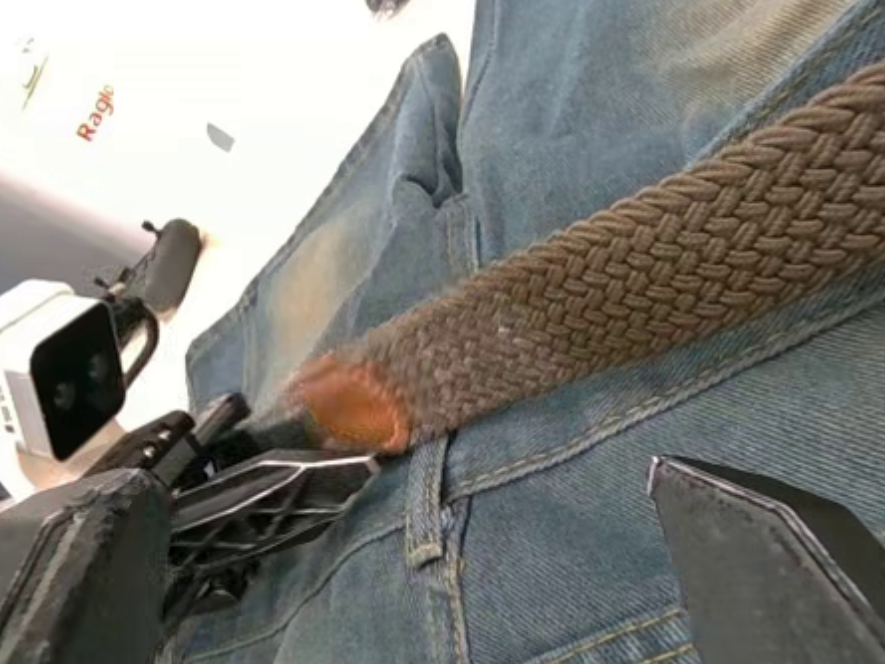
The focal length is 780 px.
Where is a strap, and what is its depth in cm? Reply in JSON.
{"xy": [884, 166], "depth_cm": 13.0}
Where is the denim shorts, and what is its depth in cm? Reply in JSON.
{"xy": [473, 655], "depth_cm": 17.4}
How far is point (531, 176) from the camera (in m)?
0.26
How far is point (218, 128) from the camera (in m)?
0.66
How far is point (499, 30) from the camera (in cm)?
34.5
